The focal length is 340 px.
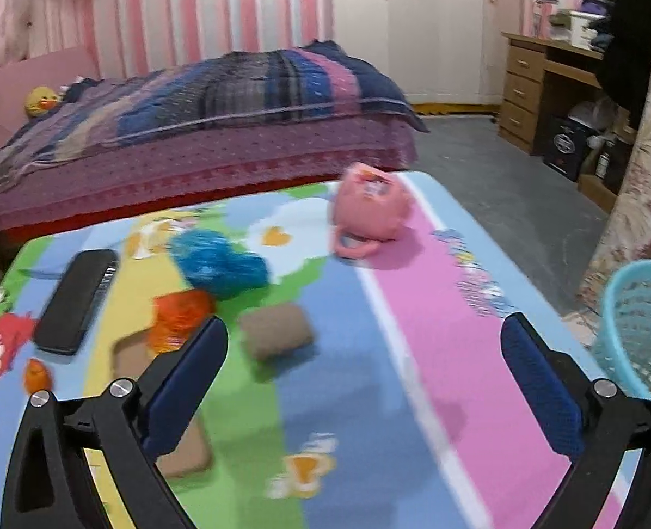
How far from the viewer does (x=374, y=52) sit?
2027mm

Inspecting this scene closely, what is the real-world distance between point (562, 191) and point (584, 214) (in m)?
0.22

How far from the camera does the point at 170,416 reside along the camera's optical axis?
7.5 centimetres

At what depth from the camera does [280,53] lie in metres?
1.84

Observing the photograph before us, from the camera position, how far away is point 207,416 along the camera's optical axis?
231mm

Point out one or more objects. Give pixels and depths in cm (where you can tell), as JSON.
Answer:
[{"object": "black phone", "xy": [75, 300]}, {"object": "brown wad", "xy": [277, 329], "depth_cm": 26.6}, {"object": "pink piggy toy", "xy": [367, 209], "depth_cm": 33.8}, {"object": "bed", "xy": [232, 106], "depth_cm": 96.2}]

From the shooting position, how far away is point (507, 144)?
186.5cm

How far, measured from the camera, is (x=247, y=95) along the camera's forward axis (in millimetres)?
966

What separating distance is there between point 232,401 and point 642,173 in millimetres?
862

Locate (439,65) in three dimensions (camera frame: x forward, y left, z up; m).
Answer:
(2.109, -0.838, 1.494)

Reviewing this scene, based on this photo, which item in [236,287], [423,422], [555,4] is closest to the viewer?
[423,422]

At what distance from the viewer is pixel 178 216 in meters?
0.43

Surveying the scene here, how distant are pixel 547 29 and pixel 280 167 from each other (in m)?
2.14

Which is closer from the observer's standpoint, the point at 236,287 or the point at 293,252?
the point at 236,287

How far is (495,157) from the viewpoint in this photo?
5.596 ft

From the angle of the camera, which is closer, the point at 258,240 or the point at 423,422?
the point at 423,422

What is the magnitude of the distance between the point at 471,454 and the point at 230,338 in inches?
8.51

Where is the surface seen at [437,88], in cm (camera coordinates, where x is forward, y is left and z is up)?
(223.3, -84.5, 134.7)
